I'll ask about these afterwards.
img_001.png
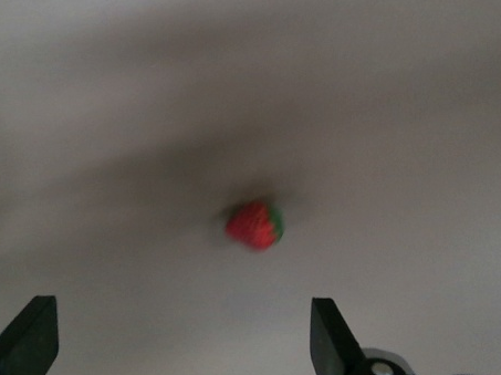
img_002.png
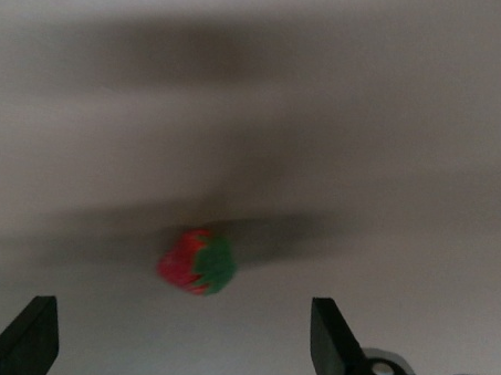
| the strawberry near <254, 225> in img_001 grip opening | 39 mm |
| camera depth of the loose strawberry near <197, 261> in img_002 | 200 mm |
